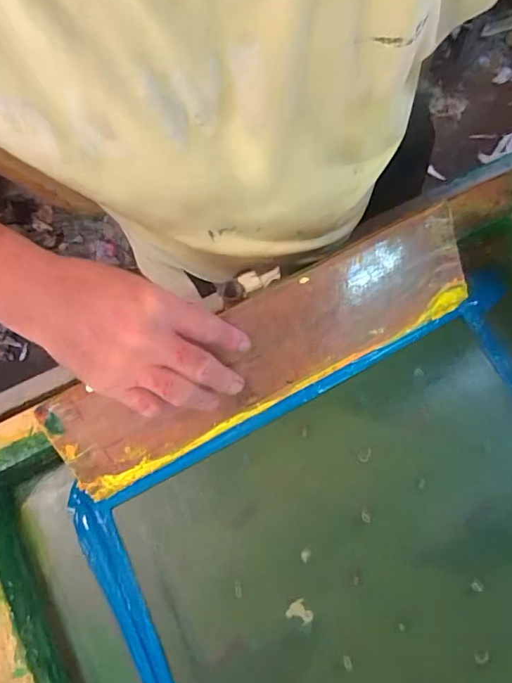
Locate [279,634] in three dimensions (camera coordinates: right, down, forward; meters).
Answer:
(0.020, 0.248, 0.388)

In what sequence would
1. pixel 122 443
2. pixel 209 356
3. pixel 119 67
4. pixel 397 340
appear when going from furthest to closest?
pixel 397 340 → pixel 122 443 → pixel 209 356 → pixel 119 67

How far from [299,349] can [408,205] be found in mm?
245

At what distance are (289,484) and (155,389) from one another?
0.544 ft

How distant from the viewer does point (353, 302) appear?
41.7 cm

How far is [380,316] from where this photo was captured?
0.43 metres

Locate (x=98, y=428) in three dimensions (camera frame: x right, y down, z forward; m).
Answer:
(-0.132, 0.073, 0.392)

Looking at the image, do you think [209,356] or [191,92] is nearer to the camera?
[191,92]

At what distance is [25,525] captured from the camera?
41.8 centimetres

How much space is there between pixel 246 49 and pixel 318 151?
9.7cm

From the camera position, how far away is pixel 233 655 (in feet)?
1.26

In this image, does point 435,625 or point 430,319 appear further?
point 430,319

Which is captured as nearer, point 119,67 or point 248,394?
point 119,67

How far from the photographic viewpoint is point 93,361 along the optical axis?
336 millimetres

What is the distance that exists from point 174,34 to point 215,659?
444 millimetres

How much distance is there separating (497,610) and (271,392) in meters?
0.26

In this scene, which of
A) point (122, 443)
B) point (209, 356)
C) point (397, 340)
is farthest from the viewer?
point (397, 340)

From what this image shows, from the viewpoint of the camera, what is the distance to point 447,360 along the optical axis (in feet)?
1.50

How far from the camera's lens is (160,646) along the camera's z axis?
1.262ft

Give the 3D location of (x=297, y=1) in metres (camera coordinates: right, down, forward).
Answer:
(0.021, -0.170, 0.246)

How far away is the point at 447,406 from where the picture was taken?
17.55 inches

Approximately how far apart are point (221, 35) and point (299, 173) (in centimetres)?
11.9

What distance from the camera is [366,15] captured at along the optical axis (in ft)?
0.84
